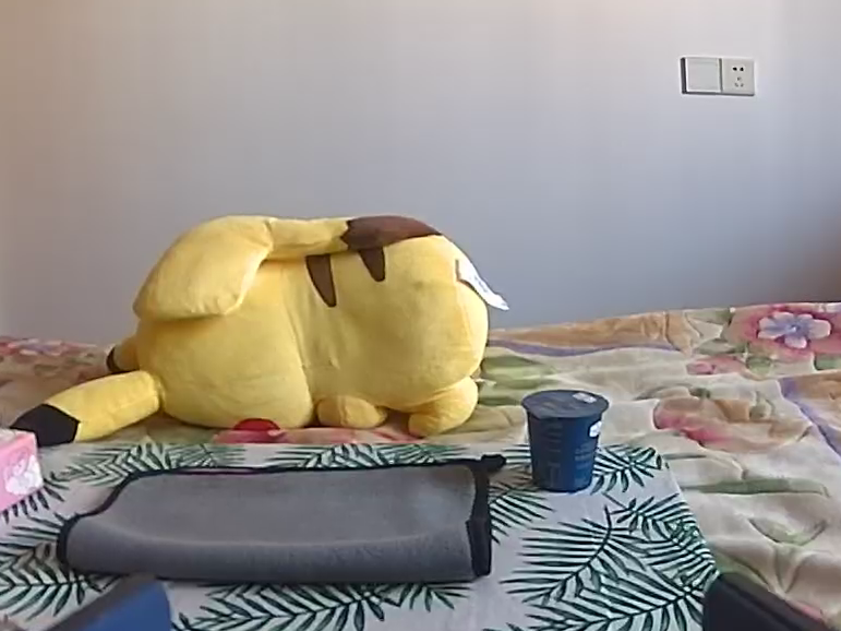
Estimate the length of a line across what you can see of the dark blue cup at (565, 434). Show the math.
Actual span ≈ 7.9 cm
Edge pixels: (565, 390), (565, 491)
Apparent span = 491 − 390 = 101 px
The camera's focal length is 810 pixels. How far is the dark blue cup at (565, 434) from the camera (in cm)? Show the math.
Depth = focal length × actual span / apparent span = 810 × 7.9 / 101 = 63.4 cm
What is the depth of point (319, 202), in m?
1.803
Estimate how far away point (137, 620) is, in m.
0.113
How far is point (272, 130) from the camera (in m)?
1.760
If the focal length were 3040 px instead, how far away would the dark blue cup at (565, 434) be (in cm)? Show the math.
Depth = focal length × actual span / apparent span = 3040 × 7.9 / 101 = 237.8 cm
